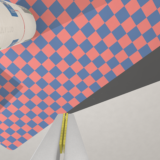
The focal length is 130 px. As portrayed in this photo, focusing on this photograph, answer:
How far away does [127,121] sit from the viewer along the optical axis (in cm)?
131.7

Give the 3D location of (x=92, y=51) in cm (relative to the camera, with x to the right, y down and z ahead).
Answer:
(2.2, -5.0, 22.5)

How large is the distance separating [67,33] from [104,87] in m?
0.12

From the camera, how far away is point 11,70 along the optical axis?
0.771 feet

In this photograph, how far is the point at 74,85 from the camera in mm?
250

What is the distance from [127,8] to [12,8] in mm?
163

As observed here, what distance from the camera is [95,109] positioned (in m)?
1.25

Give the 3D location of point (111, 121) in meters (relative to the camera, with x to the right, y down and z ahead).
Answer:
(0.317, 0.423, 1.311)

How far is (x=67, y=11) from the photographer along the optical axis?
7.83 inches

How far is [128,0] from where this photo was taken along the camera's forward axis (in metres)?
0.20

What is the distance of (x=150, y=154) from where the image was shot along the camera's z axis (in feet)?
5.00

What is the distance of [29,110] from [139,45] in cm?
25.1

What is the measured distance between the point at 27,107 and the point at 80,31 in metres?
0.19

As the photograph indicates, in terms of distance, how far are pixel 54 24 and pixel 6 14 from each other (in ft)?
0.31

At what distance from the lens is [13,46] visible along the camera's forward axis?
8.59 inches

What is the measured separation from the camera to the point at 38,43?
0.22 meters

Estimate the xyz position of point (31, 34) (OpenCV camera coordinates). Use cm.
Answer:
(-7.3, -6.8, 19.0)

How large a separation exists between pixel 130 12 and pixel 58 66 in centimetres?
14.8
